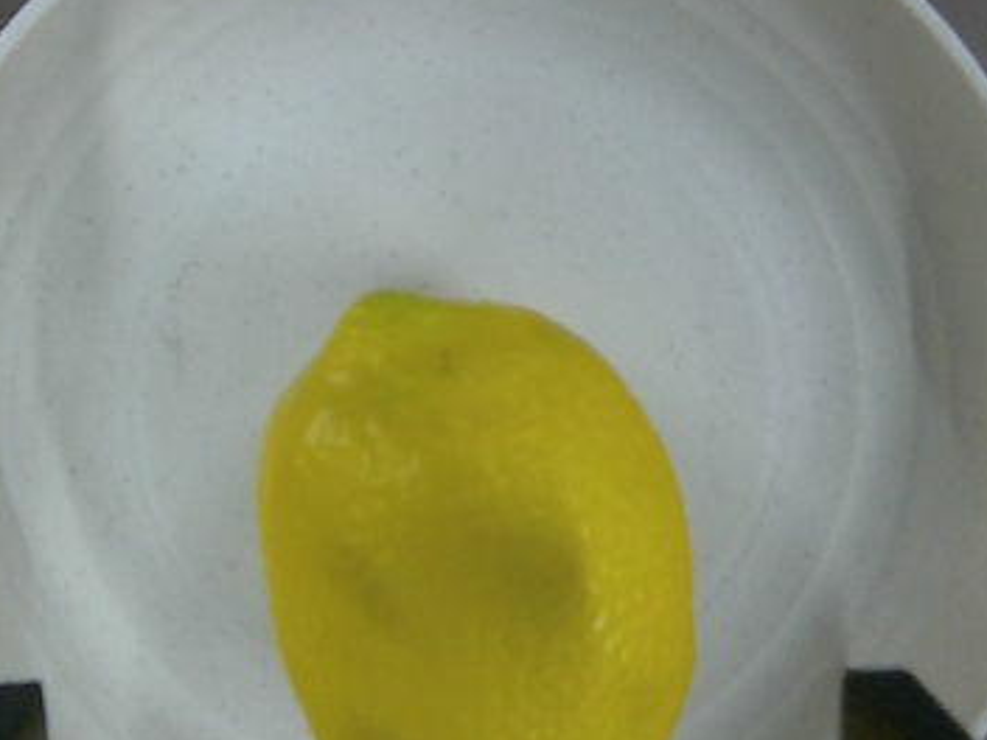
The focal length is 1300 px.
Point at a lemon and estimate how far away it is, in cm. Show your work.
Location: (475, 528)
Opposite edges: (270, 583), (691, 566)
Size in the image = sqrt((691 - 270)^2 + (583 - 566)^2) = 421 px
True size ≈ 6.0 cm
Depth = focal length * true size / size in the image = 1300 * 6.0 / 421 = 18.5 cm
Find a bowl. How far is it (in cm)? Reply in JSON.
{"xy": [548, 65], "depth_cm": 22.4}
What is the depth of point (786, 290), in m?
0.23
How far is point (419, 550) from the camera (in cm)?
17.3
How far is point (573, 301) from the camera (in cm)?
23.0
